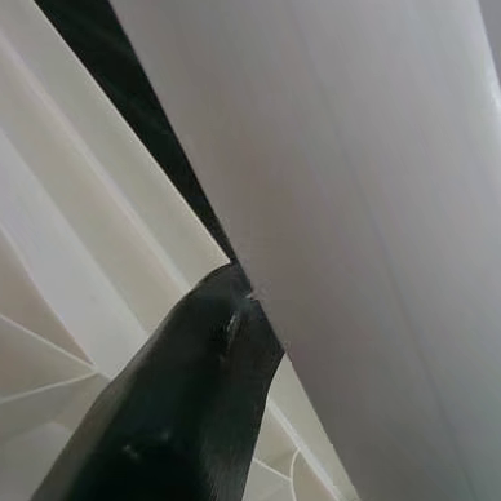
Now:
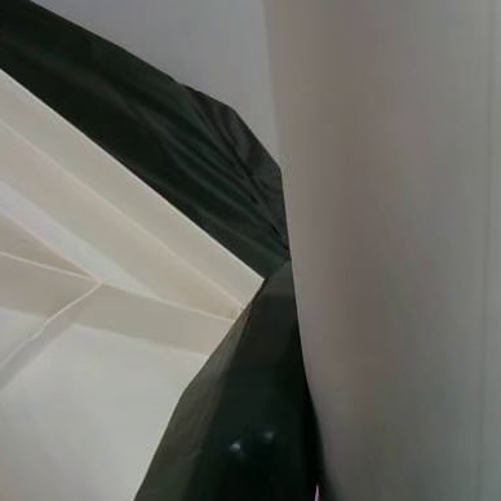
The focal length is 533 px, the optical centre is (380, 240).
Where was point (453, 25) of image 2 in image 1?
out of view
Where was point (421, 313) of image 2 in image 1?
out of view
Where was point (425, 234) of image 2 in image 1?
out of view
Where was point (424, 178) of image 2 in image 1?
out of view
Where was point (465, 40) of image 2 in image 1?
out of view
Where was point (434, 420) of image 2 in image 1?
out of view
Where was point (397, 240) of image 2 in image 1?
out of view
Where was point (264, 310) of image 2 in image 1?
on the gripper
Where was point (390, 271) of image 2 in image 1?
out of view
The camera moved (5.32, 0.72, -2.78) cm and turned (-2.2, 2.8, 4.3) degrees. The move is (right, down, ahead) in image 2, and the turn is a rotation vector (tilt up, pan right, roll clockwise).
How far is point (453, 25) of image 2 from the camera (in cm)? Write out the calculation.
Match in image 1: out of view, so can't triangulate
Depth by eye ≈ 5.5 cm
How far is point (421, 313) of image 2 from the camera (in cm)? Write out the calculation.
Match in image 1: out of view, so can't triangulate
Depth by eye ≈ 5.3 cm
